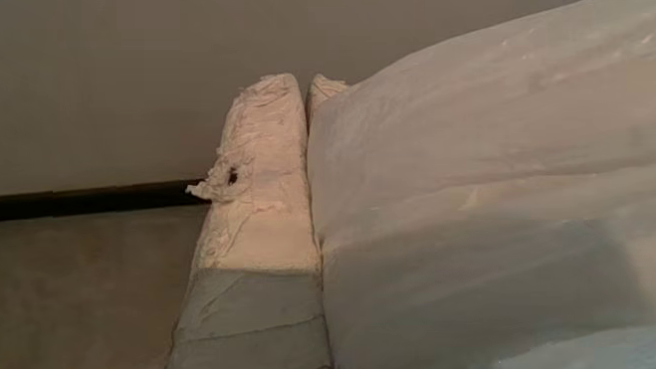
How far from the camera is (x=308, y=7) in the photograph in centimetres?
73.7

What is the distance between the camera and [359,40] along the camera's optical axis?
0.79 meters

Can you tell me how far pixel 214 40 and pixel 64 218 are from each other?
1.240 ft

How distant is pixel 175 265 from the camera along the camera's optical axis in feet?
2.88

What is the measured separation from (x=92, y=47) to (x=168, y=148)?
0.20 metres

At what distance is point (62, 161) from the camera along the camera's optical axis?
85.8 centimetres

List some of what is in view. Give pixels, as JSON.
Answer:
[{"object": "trash bag", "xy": [603, 171]}]

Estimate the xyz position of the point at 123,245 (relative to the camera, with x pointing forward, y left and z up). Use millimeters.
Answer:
(891, 290, -86)

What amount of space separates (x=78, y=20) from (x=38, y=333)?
0.40 metres

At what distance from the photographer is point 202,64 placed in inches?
30.37

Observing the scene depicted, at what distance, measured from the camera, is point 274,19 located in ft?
2.43

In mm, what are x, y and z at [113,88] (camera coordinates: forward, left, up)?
(773, 268, 120)

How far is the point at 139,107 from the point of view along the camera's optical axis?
808 millimetres

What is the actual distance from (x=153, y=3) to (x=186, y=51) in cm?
7.7

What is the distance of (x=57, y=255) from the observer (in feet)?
2.87
